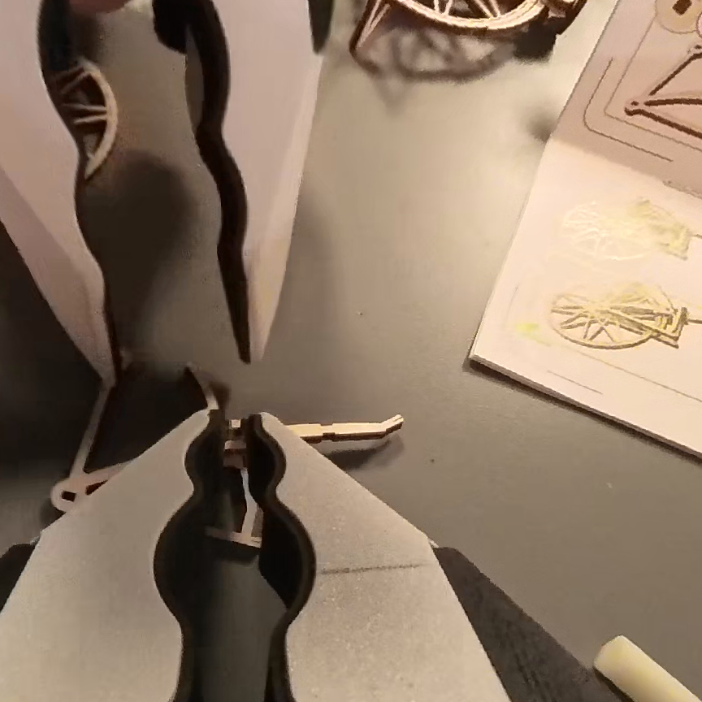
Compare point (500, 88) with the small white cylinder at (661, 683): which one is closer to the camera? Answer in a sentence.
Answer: In the depth comparison of point (500, 88) and the small white cylinder at (661, 683), the closer one is the small white cylinder at (661, 683).
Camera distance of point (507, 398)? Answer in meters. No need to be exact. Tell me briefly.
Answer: The z-distance from the camera to point (507, 398) is 0.18 m.
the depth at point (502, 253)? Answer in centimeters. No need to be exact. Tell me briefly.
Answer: Point (502, 253) has a depth from the camera of 21 cm.
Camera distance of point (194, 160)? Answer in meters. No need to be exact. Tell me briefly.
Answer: Measured from the camera, point (194, 160) is 0.20 m away.
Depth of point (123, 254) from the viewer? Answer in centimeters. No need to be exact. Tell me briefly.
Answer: The camera sees point (123, 254) at a depth of 18 cm.
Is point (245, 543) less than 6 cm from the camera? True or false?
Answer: False.
